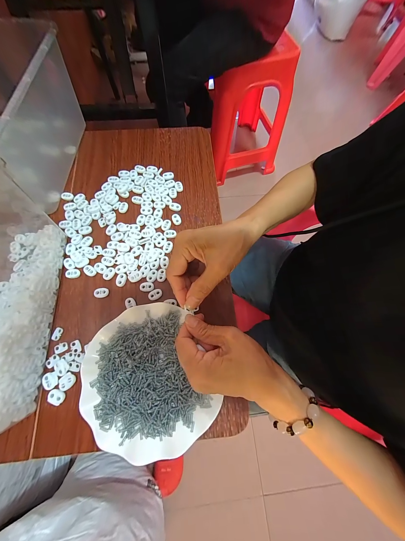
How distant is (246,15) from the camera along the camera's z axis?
0.511m

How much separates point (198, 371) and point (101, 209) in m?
0.330

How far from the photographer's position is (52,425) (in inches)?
10.17

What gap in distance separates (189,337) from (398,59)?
2.087 meters

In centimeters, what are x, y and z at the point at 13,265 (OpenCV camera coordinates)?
(-31.6, -0.9, 32.4)

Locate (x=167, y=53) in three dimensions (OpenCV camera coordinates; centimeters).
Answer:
(-10.0, -61.9, 55.3)

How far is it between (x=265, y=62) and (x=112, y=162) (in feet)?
2.153

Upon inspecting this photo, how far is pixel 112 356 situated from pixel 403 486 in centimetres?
34.4

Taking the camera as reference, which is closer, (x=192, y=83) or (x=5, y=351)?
(x=5, y=351)

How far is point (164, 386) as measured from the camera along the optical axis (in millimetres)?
263

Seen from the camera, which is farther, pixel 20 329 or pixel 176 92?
pixel 176 92

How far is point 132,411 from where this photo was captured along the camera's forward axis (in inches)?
9.91

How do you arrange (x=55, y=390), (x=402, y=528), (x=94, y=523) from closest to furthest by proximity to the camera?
(x=402, y=528) → (x=55, y=390) → (x=94, y=523)

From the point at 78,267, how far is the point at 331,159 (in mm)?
437

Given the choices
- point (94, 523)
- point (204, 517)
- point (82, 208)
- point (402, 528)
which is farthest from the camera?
point (204, 517)

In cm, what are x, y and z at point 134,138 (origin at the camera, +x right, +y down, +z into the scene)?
(-14.7, -28.4, 41.8)

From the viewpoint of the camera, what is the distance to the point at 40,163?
38.9 centimetres

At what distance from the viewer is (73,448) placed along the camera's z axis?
253mm

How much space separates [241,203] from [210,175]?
0.659m

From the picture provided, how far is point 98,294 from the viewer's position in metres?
0.313

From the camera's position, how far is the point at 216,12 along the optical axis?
0.485 m

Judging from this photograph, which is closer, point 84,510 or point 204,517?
point 84,510

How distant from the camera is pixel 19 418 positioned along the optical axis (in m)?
0.241
